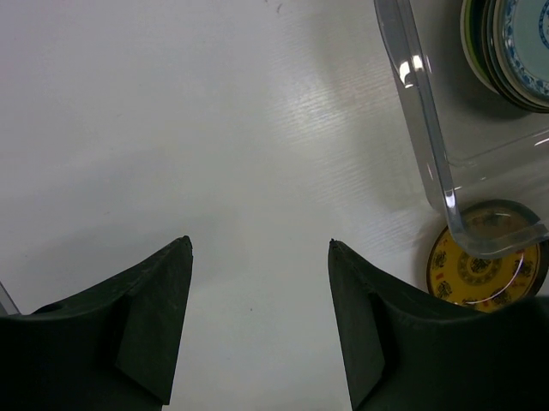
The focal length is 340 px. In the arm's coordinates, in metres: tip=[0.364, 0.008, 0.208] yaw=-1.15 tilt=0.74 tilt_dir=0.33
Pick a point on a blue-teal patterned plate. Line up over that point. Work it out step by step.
Blue-teal patterned plate: pixel (525, 17)
Where the gripper would land: (254, 197)
Gap right in the picture ≈ 0.234 m
Gap up in the picture ≈ 0.159 m
Picture right, in the arm's axes = (cos(yaw), sin(yaw)) = (cos(-1.15), sin(-1.15)) = (0.408, -0.913)
Picture up, in the arm's axes = (-sin(yaw), cos(yaw)) = (0.913, 0.408)
Move = gap right * picture right + gap up * picture up = 0.234 * (0.408, -0.913) + 0.159 * (0.913, 0.408) = (0.241, -0.149) m
Target = tip + move = (0.364, 0.008) + (0.241, -0.149) = (0.605, -0.141) m
Distance to move = sqrt(0.241^2 + (-0.149)^2) = 0.283 m
Lined up before moving (within 0.02 m)? 0.283 >= 0.02, so no
